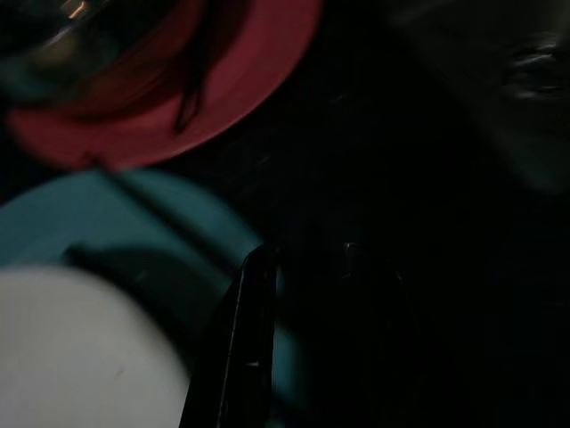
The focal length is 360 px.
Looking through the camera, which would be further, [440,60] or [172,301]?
[440,60]

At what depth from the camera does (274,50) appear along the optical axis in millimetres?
204

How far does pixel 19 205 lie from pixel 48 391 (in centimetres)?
9.5

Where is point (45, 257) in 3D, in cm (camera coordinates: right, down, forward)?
(-12.0, 2.4, 17.7)

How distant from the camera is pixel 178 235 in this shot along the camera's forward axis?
164 millimetres

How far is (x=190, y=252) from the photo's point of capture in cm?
16.1

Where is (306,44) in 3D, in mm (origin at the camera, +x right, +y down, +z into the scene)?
(11, -89, 192)

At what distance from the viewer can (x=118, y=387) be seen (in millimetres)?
151

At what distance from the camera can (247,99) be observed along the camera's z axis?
0.628ft

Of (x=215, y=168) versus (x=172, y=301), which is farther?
(x=215, y=168)

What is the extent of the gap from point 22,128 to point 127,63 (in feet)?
0.303

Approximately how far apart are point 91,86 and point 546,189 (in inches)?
8.31

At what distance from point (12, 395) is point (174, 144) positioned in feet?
0.458

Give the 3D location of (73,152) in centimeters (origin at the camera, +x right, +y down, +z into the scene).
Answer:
(-11.7, -3.1, 19.6)

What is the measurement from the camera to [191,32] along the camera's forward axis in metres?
0.198

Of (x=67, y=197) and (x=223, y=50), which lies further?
(x=223, y=50)

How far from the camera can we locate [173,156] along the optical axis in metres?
0.182

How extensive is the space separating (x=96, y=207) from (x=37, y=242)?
3.6 centimetres

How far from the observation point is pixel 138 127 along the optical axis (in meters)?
0.206

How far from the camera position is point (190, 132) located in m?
0.190

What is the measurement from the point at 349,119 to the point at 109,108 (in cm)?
12.8
